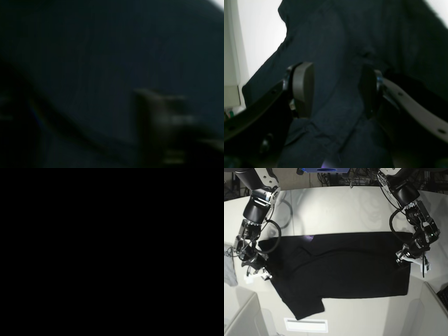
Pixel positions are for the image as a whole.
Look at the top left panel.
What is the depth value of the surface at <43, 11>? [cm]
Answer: about 20 centimeters
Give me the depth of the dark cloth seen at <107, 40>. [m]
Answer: about 0.24 meters
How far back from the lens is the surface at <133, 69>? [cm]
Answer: about 25 centimeters
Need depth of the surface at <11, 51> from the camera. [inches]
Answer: about 7 inches
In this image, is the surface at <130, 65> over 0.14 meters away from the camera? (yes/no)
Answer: yes
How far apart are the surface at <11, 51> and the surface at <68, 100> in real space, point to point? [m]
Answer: about 0.07 meters
